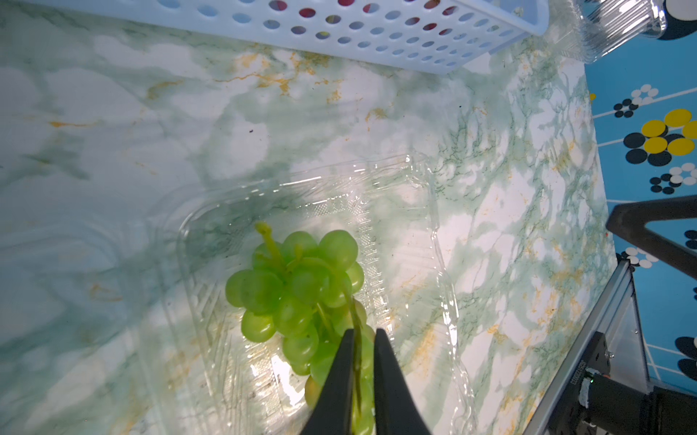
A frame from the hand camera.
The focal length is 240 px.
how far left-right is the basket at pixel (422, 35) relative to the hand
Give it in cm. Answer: right by 4.1
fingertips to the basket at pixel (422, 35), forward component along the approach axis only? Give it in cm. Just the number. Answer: 12.9
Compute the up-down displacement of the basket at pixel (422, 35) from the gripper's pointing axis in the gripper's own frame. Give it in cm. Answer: up by 10.9
